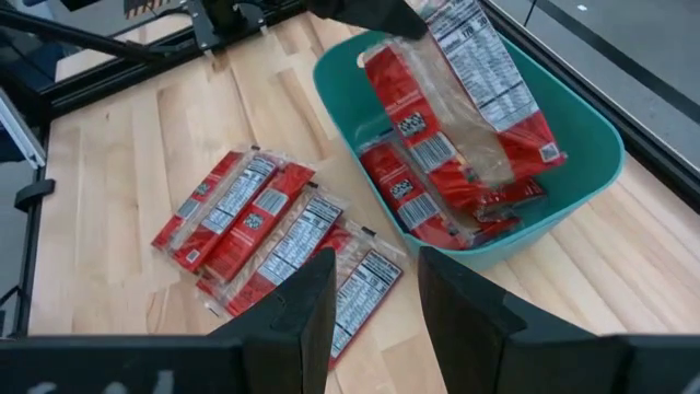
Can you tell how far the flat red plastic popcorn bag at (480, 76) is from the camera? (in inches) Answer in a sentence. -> Relative to the camera, the flat red plastic popcorn bag at (480, 76) sits at a depth of 11.0 in.
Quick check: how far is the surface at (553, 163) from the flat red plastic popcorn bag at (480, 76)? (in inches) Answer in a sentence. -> distance from the surface at (553, 163) to the flat red plastic popcorn bag at (480, 76) is roughly 3.7 in
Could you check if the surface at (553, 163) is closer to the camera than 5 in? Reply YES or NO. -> NO.
